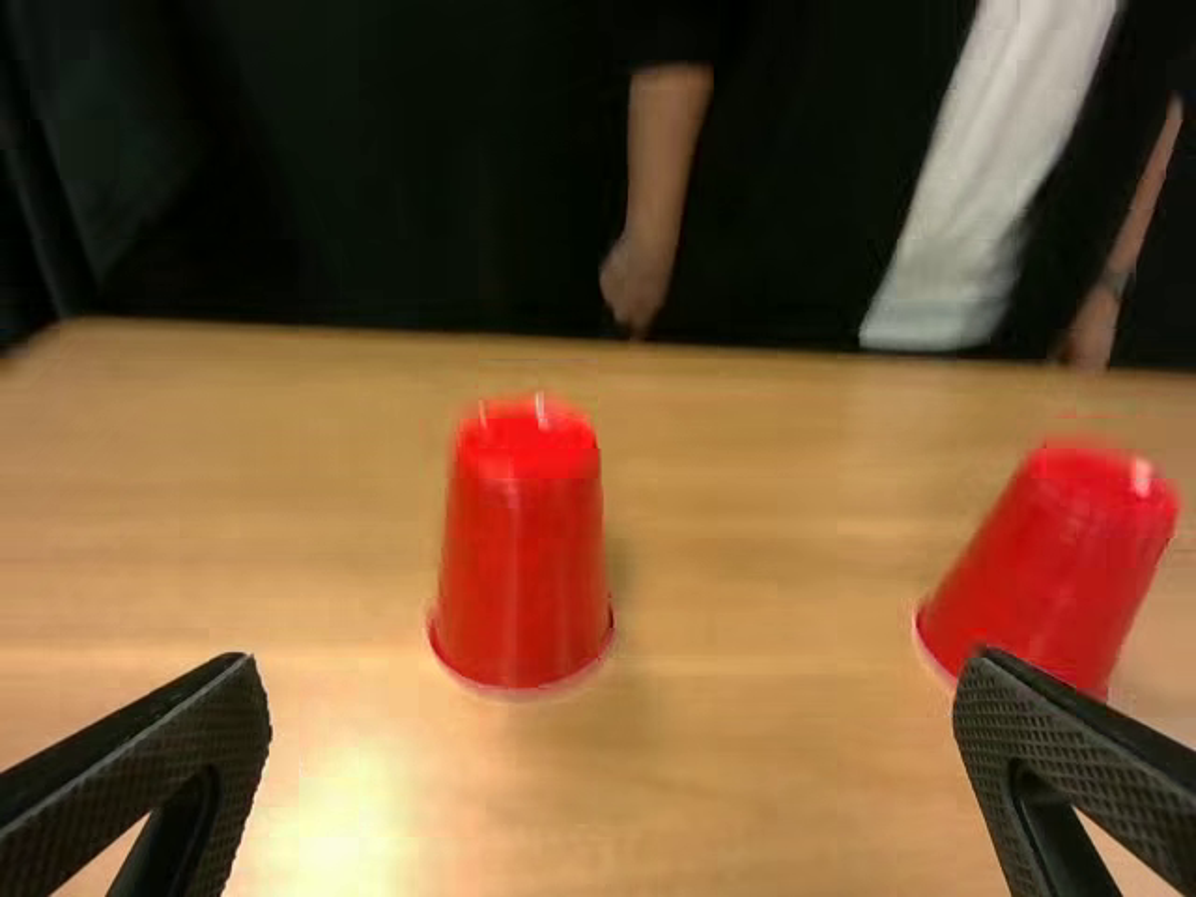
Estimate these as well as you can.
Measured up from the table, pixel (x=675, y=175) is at 13.2cm.
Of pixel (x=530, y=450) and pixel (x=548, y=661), pixel (x=548, y=661) is lower.
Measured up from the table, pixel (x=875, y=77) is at 22.8cm.
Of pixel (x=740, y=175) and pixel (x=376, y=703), pixel (x=376, y=703) is lower.
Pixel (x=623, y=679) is 0.0cm above the table.
